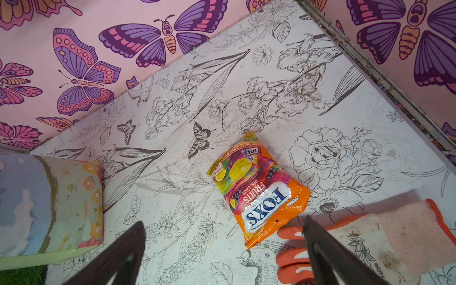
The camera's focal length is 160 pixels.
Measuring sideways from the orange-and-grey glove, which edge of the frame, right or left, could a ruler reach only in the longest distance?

Left.

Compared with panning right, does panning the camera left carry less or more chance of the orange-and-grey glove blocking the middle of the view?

Less.

